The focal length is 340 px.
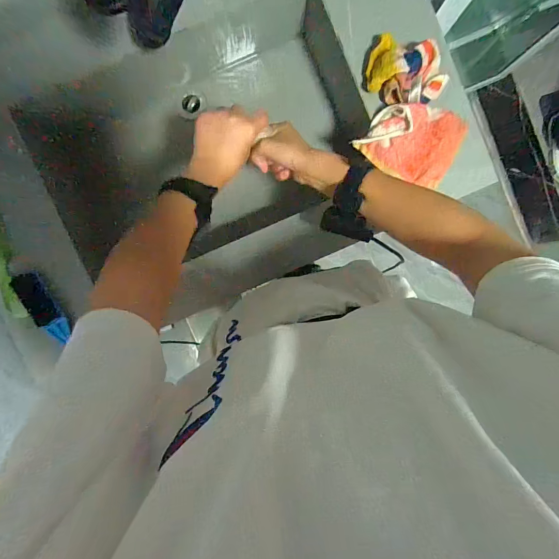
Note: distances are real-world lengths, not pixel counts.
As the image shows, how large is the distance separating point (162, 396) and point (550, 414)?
24.0 centimetres

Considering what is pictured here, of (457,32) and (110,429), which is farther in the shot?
(457,32)

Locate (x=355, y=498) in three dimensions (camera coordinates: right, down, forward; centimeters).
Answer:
(3.8, 10.9, 16.8)

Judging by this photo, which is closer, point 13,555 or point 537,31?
point 13,555

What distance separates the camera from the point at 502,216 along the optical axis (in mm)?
1322

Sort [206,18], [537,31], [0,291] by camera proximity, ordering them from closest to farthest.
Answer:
[0,291]
[206,18]
[537,31]

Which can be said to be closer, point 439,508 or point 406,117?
point 439,508

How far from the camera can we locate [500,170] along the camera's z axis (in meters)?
1.292

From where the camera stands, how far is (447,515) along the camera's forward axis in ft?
0.490

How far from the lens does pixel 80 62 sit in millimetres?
547

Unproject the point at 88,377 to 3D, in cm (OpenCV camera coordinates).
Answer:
(-11.6, 6.0, 20.6)

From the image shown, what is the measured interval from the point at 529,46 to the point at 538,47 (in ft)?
0.078

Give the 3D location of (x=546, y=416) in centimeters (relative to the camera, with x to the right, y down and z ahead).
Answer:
(13.8, 7.1, 17.5)

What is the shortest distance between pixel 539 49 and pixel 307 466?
1.483 meters

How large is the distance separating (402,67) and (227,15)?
33.2 cm

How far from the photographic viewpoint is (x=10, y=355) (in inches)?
19.90

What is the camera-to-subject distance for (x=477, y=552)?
0.135m

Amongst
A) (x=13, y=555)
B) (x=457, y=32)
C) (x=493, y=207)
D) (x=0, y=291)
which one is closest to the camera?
(x=13, y=555)

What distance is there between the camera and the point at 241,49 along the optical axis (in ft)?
2.061

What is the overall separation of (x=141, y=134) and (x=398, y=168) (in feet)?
1.523

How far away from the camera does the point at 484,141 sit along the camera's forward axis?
128.7 centimetres

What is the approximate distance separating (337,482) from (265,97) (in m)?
0.695

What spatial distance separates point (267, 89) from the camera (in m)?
0.674
